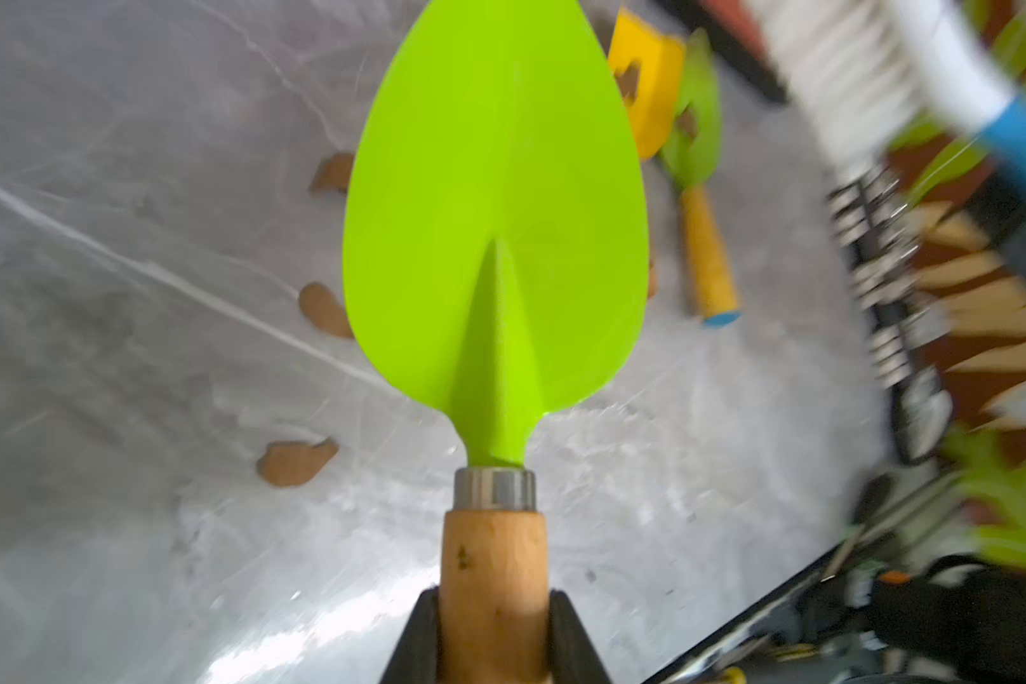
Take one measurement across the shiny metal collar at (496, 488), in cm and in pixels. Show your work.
Real size ≈ 1.7 cm
Opposite edges: (454, 488), (536, 489)
Apparent size = sqrt((536 - 454)^2 + (489 - 488)^2) = 82 px
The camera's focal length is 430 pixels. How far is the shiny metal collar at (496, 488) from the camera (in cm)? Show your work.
Depth = focal length * real size / apparent size = 430 * 1.7 / 82 = 8.9 cm
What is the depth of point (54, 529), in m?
0.154
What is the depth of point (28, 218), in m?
0.158
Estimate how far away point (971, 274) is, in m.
0.522
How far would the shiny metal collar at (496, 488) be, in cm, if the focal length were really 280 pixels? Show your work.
Depth = focal length * real size / apparent size = 280 * 1.7 / 82 = 5.8 cm
